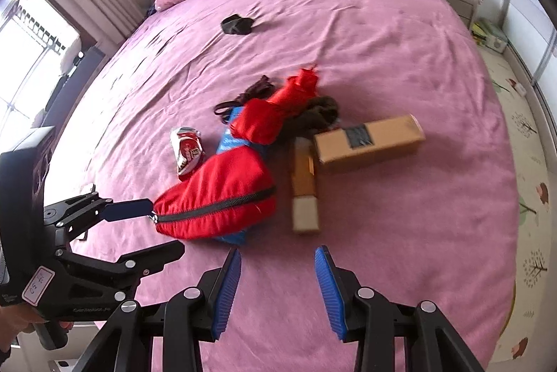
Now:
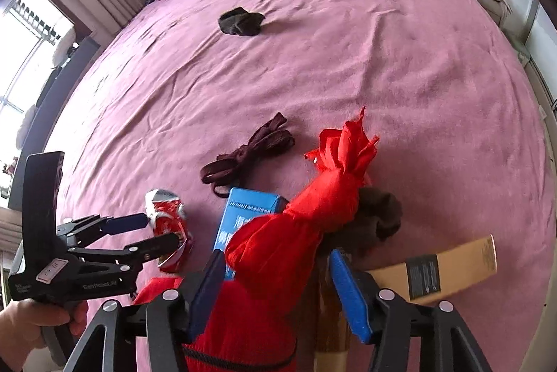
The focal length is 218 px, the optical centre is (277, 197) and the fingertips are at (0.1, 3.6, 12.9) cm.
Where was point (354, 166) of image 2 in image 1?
[305, 84]
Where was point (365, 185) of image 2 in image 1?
[314, 96]
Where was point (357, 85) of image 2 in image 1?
[315, 55]
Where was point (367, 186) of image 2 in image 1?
[315, 96]
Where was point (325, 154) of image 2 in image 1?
[289, 83]
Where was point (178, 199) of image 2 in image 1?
[197, 130]
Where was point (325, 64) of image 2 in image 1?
[295, 46]
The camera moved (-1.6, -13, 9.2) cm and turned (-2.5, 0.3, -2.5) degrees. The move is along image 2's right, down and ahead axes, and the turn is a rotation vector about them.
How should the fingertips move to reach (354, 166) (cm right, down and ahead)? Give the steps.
Same point in image 1: (305, 84)
Lens distortion: too large to triangulate
Depth by eye: about 15.0 cm
Right of the camera: about 5.6 cm
Down from the camera: about -2.2 cm
From the fingertips = (right, down, depth) - fingertips = (5.6, -2.2, 15.0) - (0.1, 3.6, 12.9) = (5.5, -5.8, 2.1) cm
Between the fingers? no
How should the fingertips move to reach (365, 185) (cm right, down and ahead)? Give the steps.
Same point in image 1: (314, 96)
Lens distortion: too large to triangulate
Depth by eye: about 16.4 cm
Right of the camera: about 7.1 cm
Down from the camera: about -1.0 cm
From the fingertips = (right, down, depth) - fingertips = (7.1, -1.0, 16.4) - (0.1, 3.6, 12.9) = (7.0, -4.6, 3.5) cm
Between the fingers? no
